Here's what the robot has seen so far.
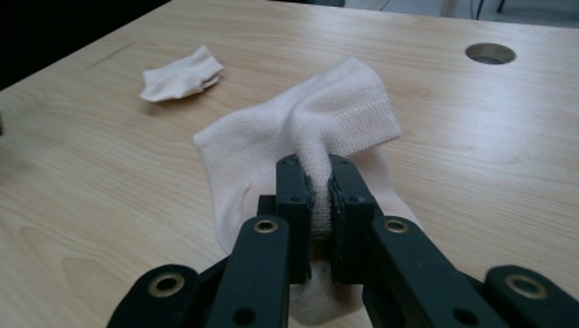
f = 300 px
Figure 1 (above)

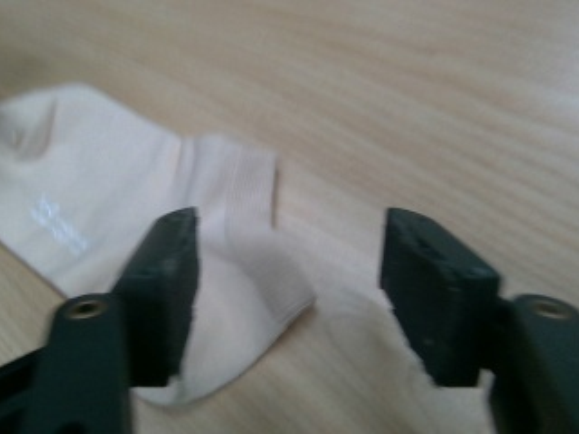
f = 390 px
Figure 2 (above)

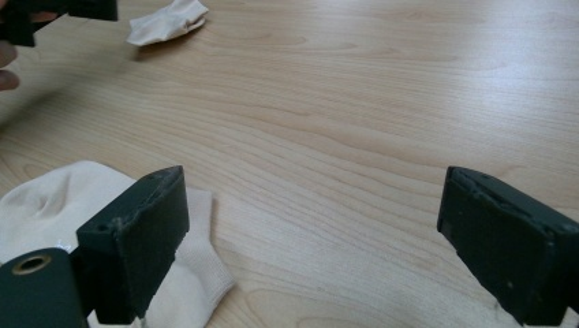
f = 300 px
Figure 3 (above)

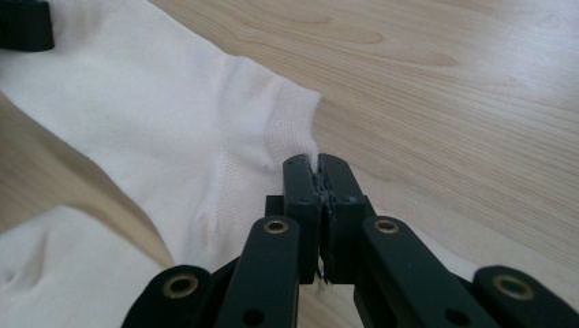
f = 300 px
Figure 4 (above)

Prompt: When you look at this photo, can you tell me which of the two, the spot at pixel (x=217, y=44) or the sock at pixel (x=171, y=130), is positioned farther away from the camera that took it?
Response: The spot at pixel (x=217, y=44) is further away.

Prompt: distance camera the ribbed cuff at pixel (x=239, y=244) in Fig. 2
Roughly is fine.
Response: Around 14 cm.

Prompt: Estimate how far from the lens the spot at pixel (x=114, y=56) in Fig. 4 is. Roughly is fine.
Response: Roughly 14 cm.

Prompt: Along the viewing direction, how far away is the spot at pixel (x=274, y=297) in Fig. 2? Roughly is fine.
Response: Depth: 13 cm.

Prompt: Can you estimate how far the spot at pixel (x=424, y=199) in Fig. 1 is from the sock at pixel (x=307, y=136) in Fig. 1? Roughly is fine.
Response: I'd say 14 cm.

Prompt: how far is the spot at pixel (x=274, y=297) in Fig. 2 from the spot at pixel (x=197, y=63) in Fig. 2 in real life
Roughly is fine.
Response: About 13 cm, straight-line.

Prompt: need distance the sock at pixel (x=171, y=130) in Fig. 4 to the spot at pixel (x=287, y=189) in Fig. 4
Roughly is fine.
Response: Somewhere around 6 cm.

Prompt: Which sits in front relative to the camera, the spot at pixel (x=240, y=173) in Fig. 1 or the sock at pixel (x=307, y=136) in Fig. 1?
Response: The sock at pixel (x=307, y=136) in Fig. 1 is nearer the lens.

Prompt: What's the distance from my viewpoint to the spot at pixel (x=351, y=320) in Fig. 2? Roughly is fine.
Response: Approximately 13 cm.

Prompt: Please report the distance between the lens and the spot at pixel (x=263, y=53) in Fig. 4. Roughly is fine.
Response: Looks like 21 cm.

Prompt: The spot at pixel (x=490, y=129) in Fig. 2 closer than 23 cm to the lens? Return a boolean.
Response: true

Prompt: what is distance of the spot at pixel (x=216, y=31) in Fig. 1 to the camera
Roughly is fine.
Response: The spot at pixel (x=216, y=31) in Fig. 1 sits about 46 cm away.

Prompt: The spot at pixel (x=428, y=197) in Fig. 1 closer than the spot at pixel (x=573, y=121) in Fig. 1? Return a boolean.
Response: true

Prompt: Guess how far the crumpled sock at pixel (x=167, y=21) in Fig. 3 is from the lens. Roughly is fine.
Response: 33 cm, roughly.

